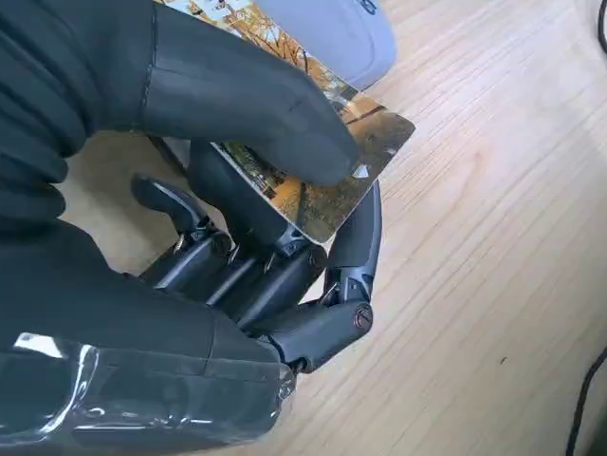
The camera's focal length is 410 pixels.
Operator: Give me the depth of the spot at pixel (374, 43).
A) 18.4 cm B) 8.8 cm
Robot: A
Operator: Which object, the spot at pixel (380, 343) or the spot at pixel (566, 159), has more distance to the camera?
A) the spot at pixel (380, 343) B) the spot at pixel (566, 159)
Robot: B
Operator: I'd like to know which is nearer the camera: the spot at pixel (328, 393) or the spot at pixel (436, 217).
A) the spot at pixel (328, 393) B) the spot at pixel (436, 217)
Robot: A
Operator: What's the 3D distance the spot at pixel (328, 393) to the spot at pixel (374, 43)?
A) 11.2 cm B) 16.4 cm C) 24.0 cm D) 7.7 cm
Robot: B
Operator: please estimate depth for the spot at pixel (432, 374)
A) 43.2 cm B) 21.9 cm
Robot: B
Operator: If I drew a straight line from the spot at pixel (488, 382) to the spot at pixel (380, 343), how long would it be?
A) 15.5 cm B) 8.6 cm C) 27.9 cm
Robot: B
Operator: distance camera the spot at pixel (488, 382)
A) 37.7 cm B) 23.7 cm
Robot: B
